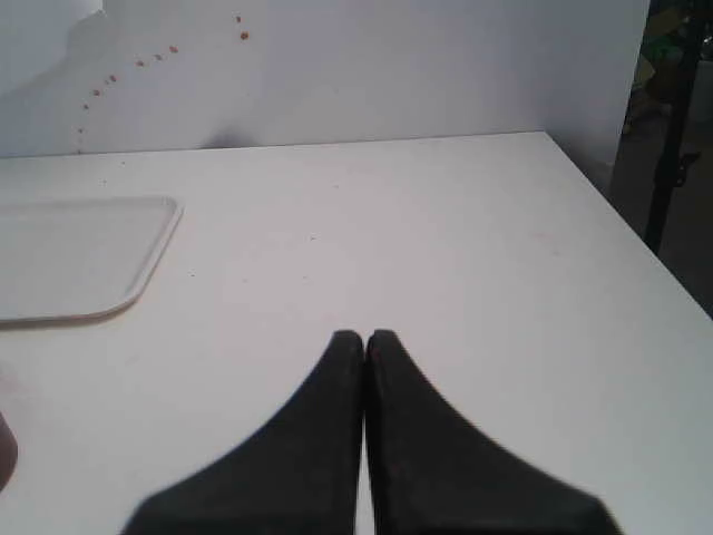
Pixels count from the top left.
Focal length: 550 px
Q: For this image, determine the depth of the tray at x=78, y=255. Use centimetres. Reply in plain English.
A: 50.0 cm or so.
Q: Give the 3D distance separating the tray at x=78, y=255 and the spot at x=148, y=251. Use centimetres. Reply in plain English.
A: Best guess: 6.2 cm.
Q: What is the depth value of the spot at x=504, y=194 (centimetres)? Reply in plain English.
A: It's about 57.5 cm away.
